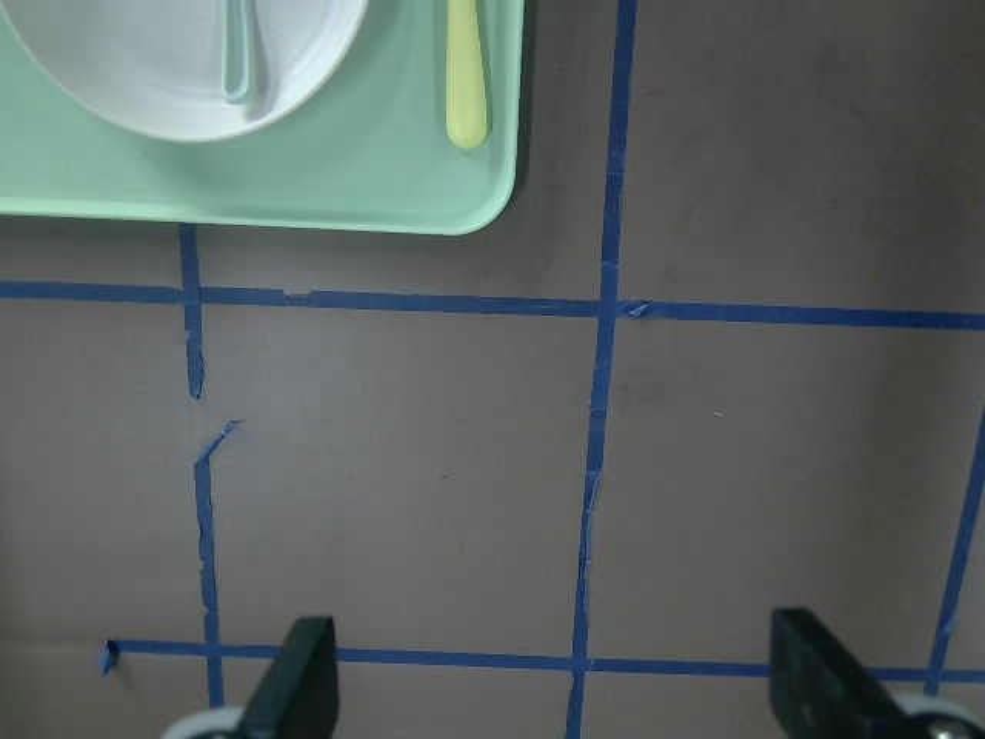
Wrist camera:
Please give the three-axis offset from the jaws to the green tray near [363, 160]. 8.8 centimeters left; 15.0 centimeters up; 25.6 centimeters forward.
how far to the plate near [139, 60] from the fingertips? 37.6 centimeters.
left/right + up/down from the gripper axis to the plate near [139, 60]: 20.6 centimeters left; 20.1 centimeters up.
